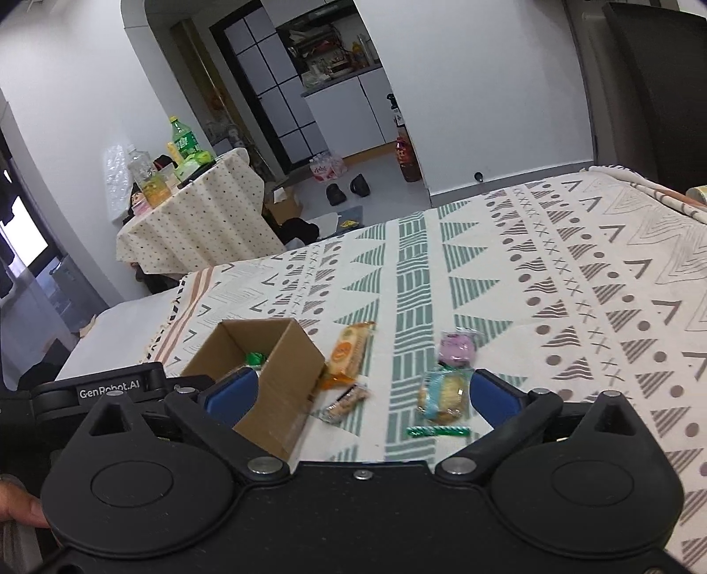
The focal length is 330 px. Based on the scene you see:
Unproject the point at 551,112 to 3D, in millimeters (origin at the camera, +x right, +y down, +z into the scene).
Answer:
(889, -838, 1198)

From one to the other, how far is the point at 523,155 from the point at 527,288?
51.45 inches

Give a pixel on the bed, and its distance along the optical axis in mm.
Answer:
(574, 309), 342 mm

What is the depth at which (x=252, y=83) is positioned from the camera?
2.75 metres

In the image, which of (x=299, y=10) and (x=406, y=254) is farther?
(x=299, y=10)

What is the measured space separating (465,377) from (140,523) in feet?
1.08

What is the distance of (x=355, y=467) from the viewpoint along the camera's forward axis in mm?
58

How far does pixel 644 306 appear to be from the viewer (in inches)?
11.22

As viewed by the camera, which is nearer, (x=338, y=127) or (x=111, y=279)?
(x=111, y=279)

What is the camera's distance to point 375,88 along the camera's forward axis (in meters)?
2.29

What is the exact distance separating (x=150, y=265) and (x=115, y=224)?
95.8cm

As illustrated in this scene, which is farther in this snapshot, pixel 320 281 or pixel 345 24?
pixel 345 24

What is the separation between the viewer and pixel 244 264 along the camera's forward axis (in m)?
0.83

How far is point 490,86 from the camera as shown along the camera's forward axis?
1.19 meters

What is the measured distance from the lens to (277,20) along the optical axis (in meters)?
2.03

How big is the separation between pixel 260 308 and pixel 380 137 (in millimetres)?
2355

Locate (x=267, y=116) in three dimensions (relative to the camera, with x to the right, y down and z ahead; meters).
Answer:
(-0.986, -1.810, 3.002)

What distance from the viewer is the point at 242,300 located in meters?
0.71
